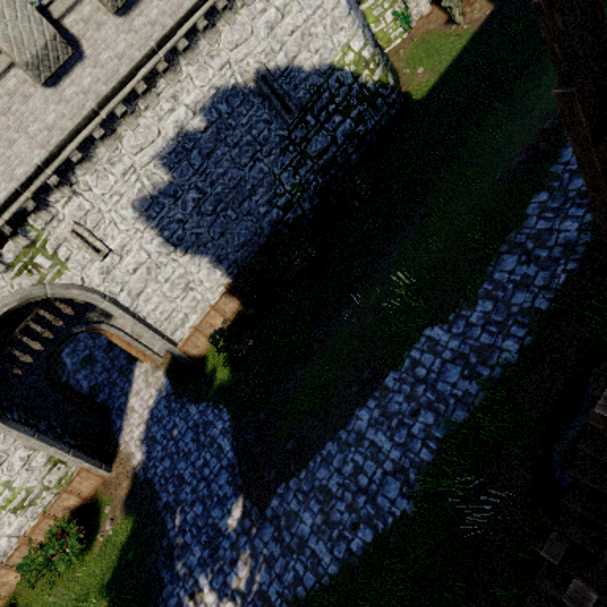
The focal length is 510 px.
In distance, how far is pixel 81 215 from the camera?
16526 millimetres

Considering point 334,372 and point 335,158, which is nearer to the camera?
point 334,372

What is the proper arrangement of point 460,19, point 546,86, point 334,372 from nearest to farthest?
point 334,372 → point 546,86 → point 460,19

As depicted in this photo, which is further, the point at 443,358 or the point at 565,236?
the point at 443,358

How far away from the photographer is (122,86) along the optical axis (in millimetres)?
15905

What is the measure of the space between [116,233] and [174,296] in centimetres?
304

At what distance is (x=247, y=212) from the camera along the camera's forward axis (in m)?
19.6

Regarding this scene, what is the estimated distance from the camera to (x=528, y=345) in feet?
32.5

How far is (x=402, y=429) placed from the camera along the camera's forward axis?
1133cm

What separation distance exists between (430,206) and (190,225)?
28.0ft

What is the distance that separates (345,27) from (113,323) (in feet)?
48.7

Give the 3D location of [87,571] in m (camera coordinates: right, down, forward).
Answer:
(-6.81, 8.52, 16.43)

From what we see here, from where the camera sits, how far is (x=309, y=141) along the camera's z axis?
20.3m

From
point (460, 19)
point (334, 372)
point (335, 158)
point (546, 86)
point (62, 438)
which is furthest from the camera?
point (460, 19)

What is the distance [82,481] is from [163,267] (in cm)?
816

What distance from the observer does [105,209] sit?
1685 centimetres

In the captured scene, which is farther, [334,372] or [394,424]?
[334,372]

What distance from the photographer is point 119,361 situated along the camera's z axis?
24.0 metres

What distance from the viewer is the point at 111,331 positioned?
20.2 meters

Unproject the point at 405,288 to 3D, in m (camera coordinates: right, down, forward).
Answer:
(2.68, -0.39, 13.05)

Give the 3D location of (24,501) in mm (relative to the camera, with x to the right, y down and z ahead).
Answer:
(-9444, 6759, 17725)

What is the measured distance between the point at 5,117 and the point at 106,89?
289 centimetres

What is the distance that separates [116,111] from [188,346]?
27.8ft
